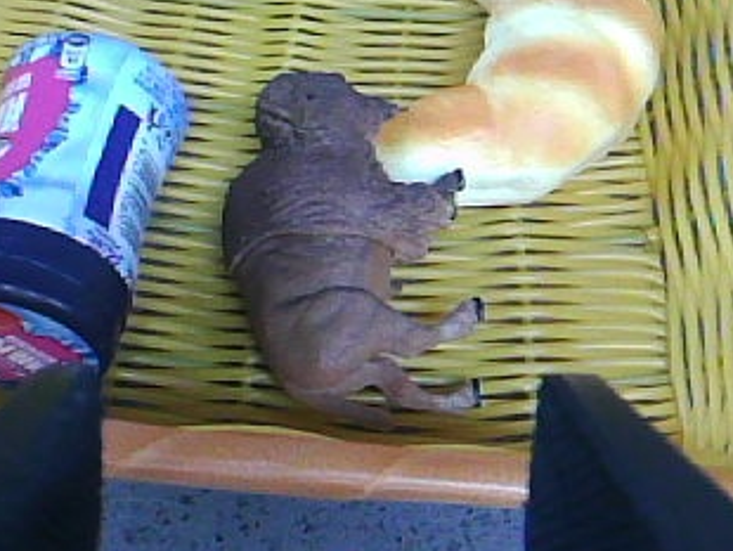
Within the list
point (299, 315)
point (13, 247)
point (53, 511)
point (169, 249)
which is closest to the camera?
point (53, 511)

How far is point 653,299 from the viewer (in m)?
0.310

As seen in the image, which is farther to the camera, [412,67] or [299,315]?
[412,67]

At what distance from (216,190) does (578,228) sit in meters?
0.099

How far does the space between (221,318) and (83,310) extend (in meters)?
0.053

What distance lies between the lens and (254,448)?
8.27 inches

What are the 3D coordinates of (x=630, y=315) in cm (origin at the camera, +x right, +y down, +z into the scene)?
(6.8, 1.0, 30.7)

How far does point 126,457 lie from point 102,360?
5.9 cm

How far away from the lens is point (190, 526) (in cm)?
28.4

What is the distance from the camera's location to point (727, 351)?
0.285 meters

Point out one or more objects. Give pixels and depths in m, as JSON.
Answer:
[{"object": "small labelled bottle", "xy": [43, 225], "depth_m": 0.248}, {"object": "croissant-shaped bread", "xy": [537, 57], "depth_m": 0.305}, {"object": "brown animal figurine", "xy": [339, 258], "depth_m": 0.280}]

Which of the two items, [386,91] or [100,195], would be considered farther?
[386,91]

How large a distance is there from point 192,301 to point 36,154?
0.059 metres

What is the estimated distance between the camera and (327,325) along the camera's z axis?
0.273 meters

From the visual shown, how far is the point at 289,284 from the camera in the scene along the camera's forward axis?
10.93 inches

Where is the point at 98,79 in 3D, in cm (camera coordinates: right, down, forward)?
(-6.4, -4.7, 27.4)

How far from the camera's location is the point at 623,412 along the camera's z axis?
106 millimetres

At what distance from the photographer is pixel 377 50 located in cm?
34.9
